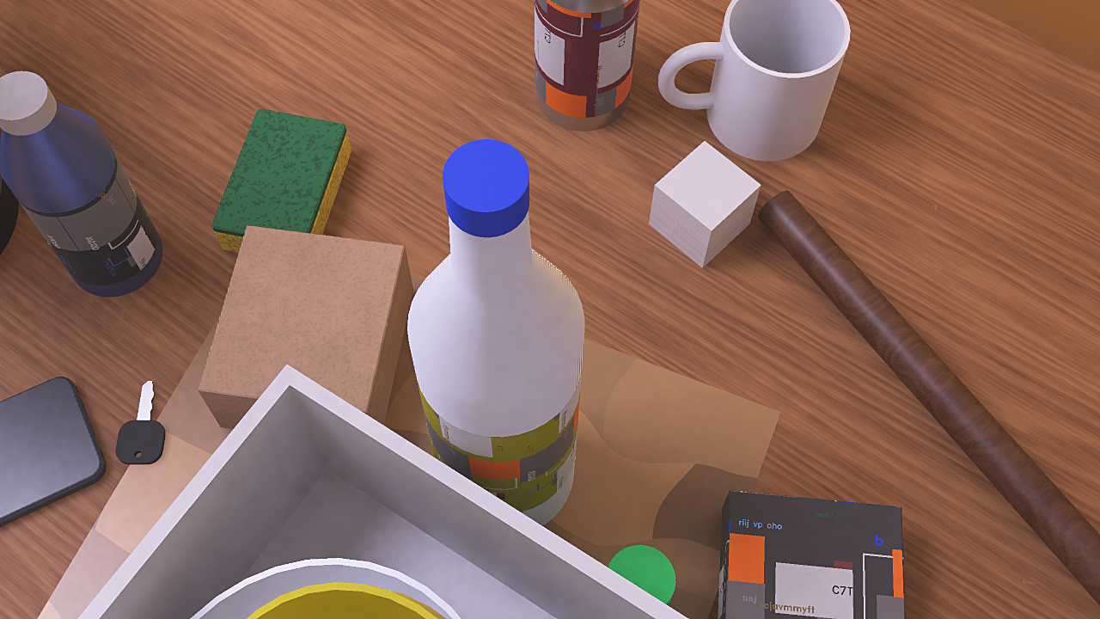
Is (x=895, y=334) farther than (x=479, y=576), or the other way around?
(x=895, y=334)

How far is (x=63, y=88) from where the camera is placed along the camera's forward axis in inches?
31.98

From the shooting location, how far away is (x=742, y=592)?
63.2 cm

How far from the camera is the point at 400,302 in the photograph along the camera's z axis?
0.708 metres

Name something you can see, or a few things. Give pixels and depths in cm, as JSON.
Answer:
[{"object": "key", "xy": [142, 433], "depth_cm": 69.9}, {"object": "bottle", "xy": [75, 189], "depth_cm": 64.5}]

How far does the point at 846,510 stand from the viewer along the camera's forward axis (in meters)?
0.652

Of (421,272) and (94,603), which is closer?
(94,603)

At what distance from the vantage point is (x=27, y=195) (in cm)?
64.3

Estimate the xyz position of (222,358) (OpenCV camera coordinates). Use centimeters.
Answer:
(-17.6, 2.7, 66.4)

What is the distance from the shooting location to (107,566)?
0.667m

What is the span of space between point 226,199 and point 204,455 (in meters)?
0.154

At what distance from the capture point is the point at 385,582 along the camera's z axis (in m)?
0.575

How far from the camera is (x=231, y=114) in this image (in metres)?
0.804

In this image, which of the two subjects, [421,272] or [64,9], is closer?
[421,272]

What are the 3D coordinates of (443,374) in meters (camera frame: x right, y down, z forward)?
(-0.044, 0.027, 0.509)

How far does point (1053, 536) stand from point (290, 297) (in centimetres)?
43.2

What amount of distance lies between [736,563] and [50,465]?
0.380m

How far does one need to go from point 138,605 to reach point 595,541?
240 mm
